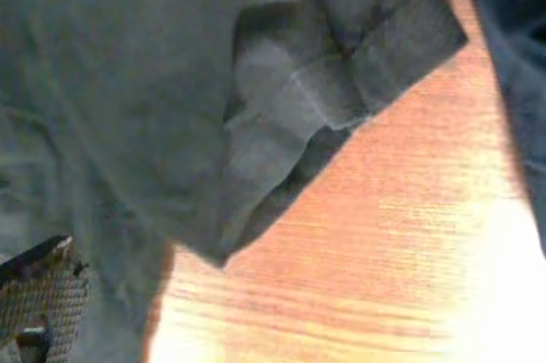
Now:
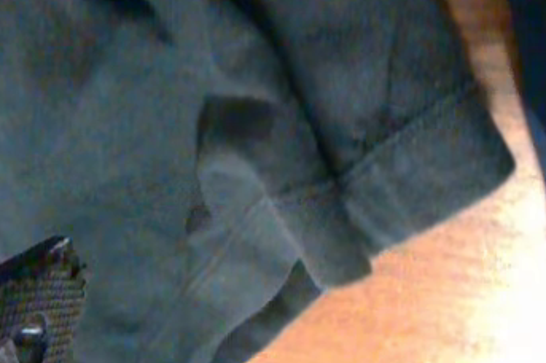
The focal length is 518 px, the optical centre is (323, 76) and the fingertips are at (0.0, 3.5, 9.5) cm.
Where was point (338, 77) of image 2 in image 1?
out of view
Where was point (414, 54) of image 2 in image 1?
out of view
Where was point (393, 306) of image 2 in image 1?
[384, 170]
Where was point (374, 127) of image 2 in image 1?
[368, 20]
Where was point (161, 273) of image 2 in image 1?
[207, 150]
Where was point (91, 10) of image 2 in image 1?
out of view
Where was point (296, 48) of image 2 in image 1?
out of view
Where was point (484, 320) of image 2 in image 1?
[452, 174]
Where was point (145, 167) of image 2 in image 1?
[195, 65]
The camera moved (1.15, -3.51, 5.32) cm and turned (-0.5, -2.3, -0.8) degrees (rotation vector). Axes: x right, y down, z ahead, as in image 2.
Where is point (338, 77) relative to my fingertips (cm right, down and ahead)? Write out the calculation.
Match in image 1: out of view, so can't triangulate
Depth ≈ 13.6 cm
Right of the camera = (x - centre x) * depth / focal length = (338 - 323) * 13.6 / 518 = 0.4 cm
Down from the camera = (y - centre y) * depth / focal length = (77 - 76) * 13.6 / 518 = 0.0 cm
Offset = (right, down, depth) - fingertips = (0.4, 0.0, 13.6) - (0.0, 3.5, 9.5) = (0.4, -3.5, 4.1) cm
Is that point where the fingertips would close? no
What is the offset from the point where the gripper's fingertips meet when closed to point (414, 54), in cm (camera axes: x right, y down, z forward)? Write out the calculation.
Match in image 1: out of view, so can't triangulate
Depth ≈ 13.0 cm
Right of the camera = (x - centre x) * depth / focal length = (414 - 323) * 13.0 / 518 = 2.3 cm
Down from the camera = (y - centre y) * depth / focal length = (54 - 76) * 13.0 / 518 = -0.6 cm
Offset = (right, down, depth) - fingertips = (2.3, -0.6, 13.0) - (0.0, 3.5, 9.5) = (2.3, -4.1, 3.5) cm
Is that point where the fingertips would close? no
